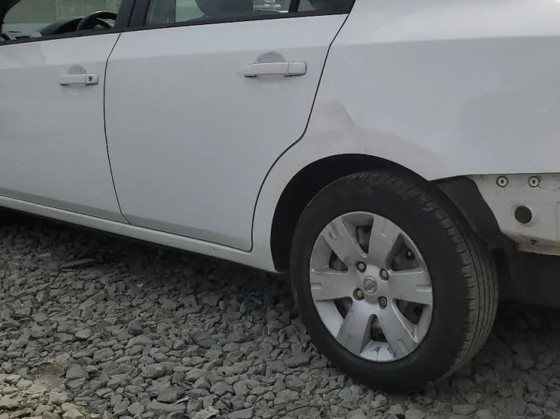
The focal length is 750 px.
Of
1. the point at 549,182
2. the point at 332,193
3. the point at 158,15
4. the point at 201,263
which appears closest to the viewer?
the point at 549,182

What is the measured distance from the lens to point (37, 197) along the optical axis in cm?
380

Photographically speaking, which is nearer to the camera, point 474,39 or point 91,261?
point 474,39

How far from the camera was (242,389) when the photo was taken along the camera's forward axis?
2751 mm

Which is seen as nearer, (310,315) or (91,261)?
(310,315)

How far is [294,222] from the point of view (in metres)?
2.88

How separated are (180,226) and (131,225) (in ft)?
1.13

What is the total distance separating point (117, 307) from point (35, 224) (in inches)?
59.8

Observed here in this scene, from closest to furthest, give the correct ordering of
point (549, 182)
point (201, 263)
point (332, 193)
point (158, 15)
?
point (549, 182) → point (332, 193) → point (158, 15) → point (201, 263)

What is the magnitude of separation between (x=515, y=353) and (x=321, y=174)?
3.38ft

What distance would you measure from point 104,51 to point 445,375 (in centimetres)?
197

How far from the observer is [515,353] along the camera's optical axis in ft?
9.41

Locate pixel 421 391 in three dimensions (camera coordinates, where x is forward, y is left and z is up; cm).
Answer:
(263, -50, -63)

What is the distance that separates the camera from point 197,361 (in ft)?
9.75

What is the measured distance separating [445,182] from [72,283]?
219 cm

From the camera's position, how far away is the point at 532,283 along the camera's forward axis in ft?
7.78

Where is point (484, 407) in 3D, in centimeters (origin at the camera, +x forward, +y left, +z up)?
(255, -70, -67)

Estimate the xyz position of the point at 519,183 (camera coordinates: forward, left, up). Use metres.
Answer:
(2.14, -0.70, 0.08)

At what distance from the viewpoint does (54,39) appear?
3.58 meters

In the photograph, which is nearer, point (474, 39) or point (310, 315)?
point (474, 39)

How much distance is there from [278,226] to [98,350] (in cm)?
91

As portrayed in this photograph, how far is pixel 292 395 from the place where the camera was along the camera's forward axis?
269 cm

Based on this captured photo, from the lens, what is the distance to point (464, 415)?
2.52 metres
